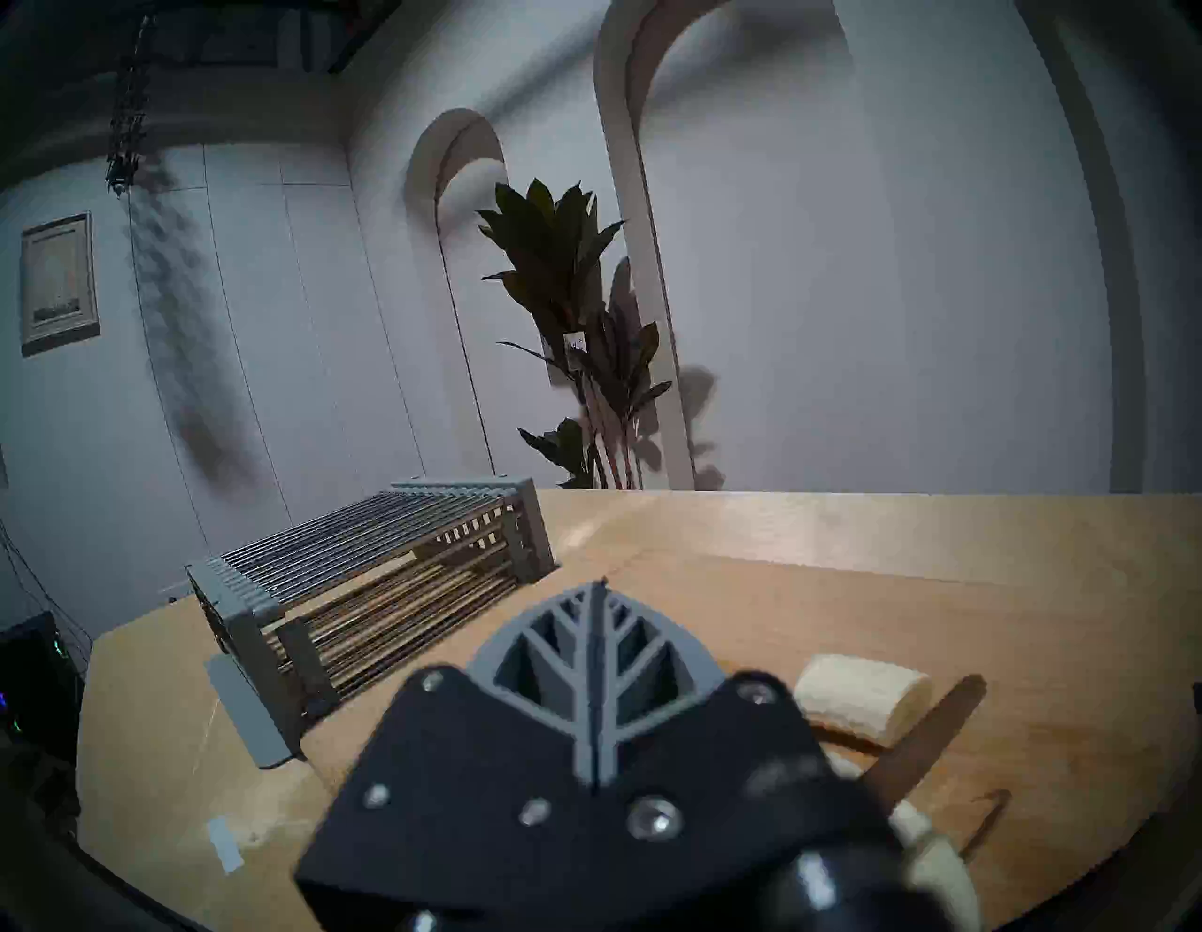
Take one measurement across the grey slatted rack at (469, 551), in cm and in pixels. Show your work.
Physical size ≈ 22.0 cm
Edge pixels: (237, 662), (511, 479)
Size in pixels = √((511 - 237)² + (662 - 479)²) = 329 px
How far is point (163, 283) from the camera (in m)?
1.704
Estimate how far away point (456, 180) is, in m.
2.163
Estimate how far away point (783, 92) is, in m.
1.208
